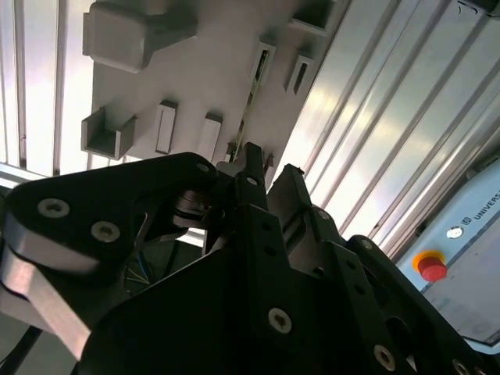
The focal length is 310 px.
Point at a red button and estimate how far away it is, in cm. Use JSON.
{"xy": [433, 269], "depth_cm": 35.3}
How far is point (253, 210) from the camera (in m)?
0.096
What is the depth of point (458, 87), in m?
0.298
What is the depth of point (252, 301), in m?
0.067
